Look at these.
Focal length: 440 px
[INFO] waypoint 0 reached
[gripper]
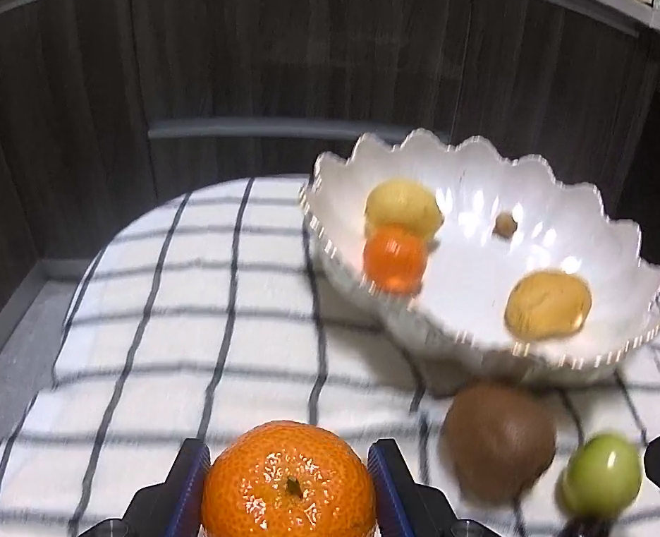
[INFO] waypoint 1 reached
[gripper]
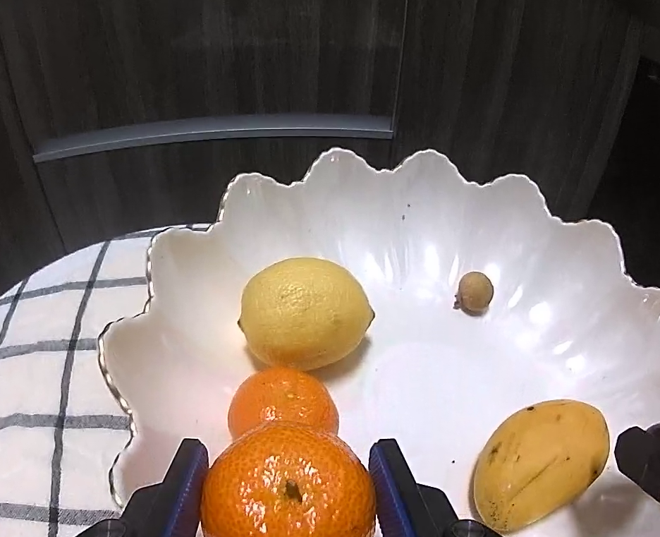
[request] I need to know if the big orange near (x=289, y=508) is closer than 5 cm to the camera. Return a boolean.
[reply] False
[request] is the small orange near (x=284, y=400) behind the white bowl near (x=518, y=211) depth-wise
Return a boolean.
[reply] False
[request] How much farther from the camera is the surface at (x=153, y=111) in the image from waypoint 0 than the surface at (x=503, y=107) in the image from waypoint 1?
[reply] 12.5 cm.
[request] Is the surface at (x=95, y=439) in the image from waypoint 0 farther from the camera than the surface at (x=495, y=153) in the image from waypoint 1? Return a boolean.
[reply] False
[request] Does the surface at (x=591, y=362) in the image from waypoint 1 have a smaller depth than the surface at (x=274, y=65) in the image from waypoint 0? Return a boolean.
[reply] True
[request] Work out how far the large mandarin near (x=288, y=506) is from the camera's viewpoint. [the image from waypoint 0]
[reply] 8.5 cm.
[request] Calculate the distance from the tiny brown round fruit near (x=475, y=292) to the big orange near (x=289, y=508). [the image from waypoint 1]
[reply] 19.4 cm.
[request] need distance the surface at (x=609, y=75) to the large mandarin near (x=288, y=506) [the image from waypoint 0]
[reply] 93.0 cm.
